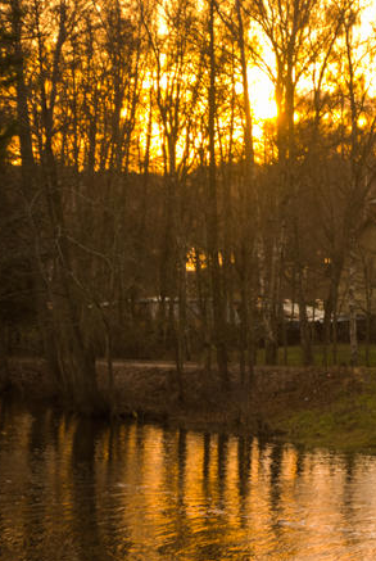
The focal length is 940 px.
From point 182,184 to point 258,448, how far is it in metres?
16.6

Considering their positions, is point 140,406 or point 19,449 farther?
point 140,406

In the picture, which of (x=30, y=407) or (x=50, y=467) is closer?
(x=50, y=467)

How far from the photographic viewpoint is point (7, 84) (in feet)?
32.5

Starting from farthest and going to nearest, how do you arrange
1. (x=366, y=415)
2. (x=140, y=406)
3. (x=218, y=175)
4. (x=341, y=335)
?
(x=341, y=335) → (x=218, y=175) → (x=140, y=406) → (x=366, y=415)

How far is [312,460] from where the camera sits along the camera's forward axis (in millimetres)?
26557

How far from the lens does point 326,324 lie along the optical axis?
142ft

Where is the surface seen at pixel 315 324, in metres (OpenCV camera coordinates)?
(7.65, 2.62, 56.08)

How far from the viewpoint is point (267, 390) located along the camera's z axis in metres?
34.7

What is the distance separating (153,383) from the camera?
38.2 meters

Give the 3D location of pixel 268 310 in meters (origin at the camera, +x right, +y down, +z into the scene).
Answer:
(3.50, 1.28, 40.48)

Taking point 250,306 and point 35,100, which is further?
point 250,306

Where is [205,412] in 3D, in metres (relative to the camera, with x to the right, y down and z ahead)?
(0.66, 4.86, 34.22)

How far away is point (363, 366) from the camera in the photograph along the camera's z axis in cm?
3586

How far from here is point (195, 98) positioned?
39053mm

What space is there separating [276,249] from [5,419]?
485 inches

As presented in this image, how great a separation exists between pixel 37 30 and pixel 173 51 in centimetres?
1237

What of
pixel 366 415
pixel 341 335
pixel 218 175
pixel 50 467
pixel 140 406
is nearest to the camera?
pixel 50 467

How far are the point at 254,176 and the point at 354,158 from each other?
7.51 meters

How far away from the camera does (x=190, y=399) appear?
117 ft

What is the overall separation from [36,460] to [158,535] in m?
8.88

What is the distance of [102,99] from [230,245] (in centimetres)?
770

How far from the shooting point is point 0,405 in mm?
38959
